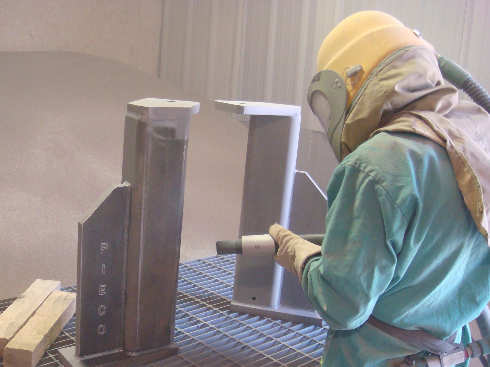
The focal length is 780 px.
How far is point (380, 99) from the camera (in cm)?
189.5
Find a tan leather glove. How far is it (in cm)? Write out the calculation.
Position in the image: (292, 249)
Edge pixels: (272, 224), (304, 266)
Span in the image = √((304 − 272)² + (266 − 224)²) = 53 px
True span ≈ 14.1 cm
Distance from the camera = focal length × true span / span in the image = 780 × 14.1 / 53 = 207.5 cm
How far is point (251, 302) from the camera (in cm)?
279.0
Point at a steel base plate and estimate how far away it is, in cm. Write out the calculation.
Position in the image: (107, 360)
Edge pixels: (63, 364), (178, 352)
Span in the image = √((178 − 63)² + (364 − 352)²) = 116 px
True span ≈ 34.8 cm
Distance from the camera = focal length × true span / span in the image = 780 × 34.8 / 116 = 234.0 cm
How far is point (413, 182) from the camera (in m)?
1.80
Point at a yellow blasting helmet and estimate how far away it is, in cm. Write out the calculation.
Position in the image: (353, 65)
Edge pixels: (319, 119), (387, 14)
Span in the image = √((387 − 319)² + (119 − 14)²) = 125 px
True span ≈ 32.6 cm
Distance from the camera = focal length × true span / span in the image = 780 × 32.6 / 125 = 203.4 cm
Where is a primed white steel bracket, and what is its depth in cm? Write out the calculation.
Position in the image: (268, 209)
Edge pixels: (265, 102), (273, 318)
Span in the image = √((273 − 265)² + (318 − 102)²) = 216 px
True span ≈ 75.5 cm
Distance from the camera = focal length × true span / span in the image = 780 × 75.5 / 216 = 272.6 cm
